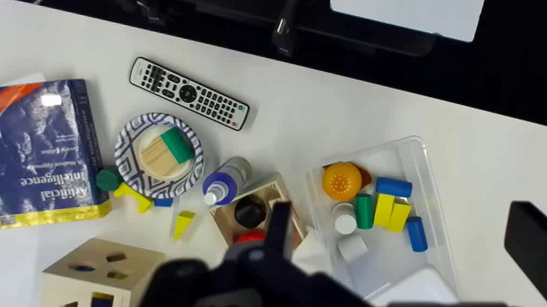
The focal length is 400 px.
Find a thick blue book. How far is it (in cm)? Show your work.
Pixel: (37, 148)
Endpoints: (31, 83), (48, 223)
Size in pixels = sqrt((48 - 31)^2 + (223 - 83)^2) = 141 px
True size: about 24.0 cm
Distance = focal length * true size / size in pixels = 400 * 24.0 / 141 = 68.1 cm
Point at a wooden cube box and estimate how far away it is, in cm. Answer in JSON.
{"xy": [76, 289], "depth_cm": 63.0}
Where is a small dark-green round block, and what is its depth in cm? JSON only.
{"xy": [108, 180], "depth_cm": 70.0}
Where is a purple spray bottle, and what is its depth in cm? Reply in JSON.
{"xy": [227, 180], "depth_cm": 60.0}
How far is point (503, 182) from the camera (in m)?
0.748
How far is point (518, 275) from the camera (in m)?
0.792
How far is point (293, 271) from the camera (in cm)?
10.6
